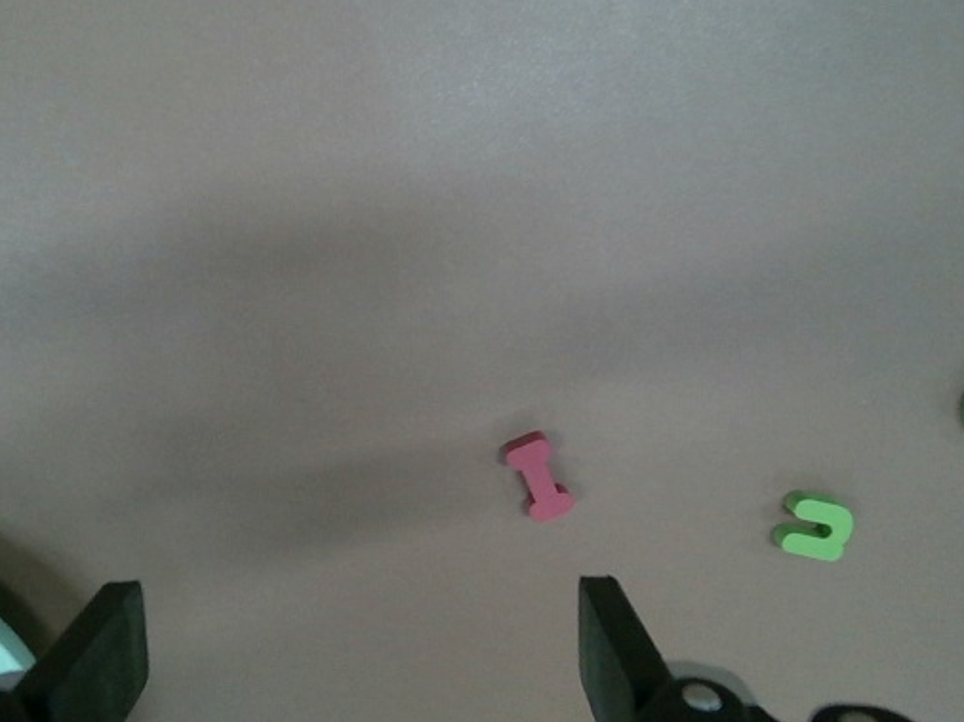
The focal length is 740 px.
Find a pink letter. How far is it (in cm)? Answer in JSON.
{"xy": [538, 475], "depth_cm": 27.5}
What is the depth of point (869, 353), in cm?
26.9
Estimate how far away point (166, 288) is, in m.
0.268
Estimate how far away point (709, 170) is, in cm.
25.4
